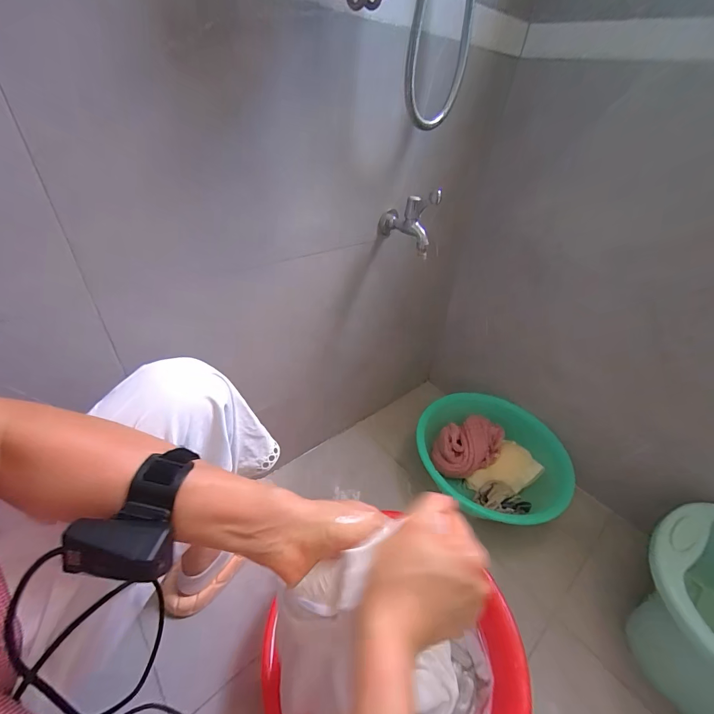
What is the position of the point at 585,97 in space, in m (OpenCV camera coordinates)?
(0.395, -0.449, 0.596)

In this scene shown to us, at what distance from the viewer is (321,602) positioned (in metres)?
0.27

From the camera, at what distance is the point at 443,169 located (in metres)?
0.70

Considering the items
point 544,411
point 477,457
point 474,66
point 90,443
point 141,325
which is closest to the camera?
point 90,443

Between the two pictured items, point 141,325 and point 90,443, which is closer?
point 90,443

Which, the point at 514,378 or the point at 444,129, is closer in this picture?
the point at 444,129

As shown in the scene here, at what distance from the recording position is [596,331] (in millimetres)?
829

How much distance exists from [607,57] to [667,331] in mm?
553

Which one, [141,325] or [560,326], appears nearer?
[141,325]

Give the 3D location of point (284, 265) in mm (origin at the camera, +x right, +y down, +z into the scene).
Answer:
(-116, -147, 554)

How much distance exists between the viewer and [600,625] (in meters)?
0.64

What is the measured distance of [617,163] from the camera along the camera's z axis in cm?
61.9

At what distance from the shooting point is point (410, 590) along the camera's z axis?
246mm

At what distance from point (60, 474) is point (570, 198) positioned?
86.5 cm

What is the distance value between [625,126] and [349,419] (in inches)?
32.43

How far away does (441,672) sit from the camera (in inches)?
20.71

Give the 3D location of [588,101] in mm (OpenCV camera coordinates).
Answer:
(400, -441, 595)

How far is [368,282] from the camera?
715 mm

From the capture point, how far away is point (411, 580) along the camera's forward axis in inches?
9.83

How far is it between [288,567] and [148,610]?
51.9cm

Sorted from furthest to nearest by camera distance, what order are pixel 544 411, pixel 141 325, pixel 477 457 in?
pixel 544 411, pixel 477 457, pixel 141 325

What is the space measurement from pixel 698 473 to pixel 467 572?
2.799 ft

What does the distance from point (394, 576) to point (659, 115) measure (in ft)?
2.57
